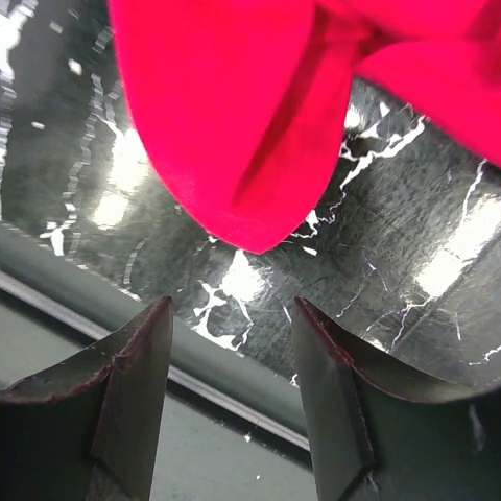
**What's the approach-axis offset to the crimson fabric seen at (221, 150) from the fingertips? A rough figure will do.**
37 mm.

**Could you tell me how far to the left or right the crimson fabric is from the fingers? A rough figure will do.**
3 mm to the left.

